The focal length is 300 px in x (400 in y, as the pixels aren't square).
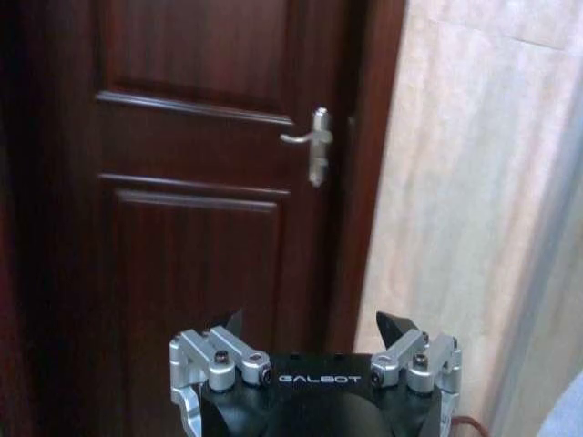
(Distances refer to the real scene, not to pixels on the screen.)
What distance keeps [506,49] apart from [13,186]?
1.08 metres

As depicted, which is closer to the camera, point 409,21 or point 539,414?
point 409,21

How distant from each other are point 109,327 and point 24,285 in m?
0.21

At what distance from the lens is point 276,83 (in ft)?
2.36

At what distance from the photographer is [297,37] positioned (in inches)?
27.53

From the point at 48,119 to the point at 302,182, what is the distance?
58.4 centimetres

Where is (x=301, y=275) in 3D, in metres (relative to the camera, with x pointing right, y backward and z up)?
(0.010, -0.849, -0.111)

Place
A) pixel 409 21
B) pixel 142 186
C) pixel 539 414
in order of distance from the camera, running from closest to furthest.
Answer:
pixel 409 21 < pixel 142 186 < pixel 539 414

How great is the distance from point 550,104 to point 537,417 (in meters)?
0.64

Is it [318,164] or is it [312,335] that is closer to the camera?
[318,164]

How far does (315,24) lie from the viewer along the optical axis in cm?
69.6

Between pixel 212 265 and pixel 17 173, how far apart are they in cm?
43.3

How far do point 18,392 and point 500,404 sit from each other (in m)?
1.28

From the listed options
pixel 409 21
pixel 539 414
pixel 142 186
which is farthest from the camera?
pixel 539 414

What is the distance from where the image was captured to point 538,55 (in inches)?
26.75

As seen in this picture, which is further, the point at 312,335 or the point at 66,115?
the point at 312,335

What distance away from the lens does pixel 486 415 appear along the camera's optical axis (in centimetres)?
91.5

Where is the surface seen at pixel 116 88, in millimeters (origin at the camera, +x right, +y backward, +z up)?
(-411, -670, 229)

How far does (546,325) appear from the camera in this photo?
0.81 m

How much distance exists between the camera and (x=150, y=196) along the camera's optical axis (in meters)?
0.74

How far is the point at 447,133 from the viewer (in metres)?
0.70

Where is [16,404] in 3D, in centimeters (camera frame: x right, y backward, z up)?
(-67.1, -71.1, -32.4)

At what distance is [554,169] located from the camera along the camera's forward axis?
0.75m
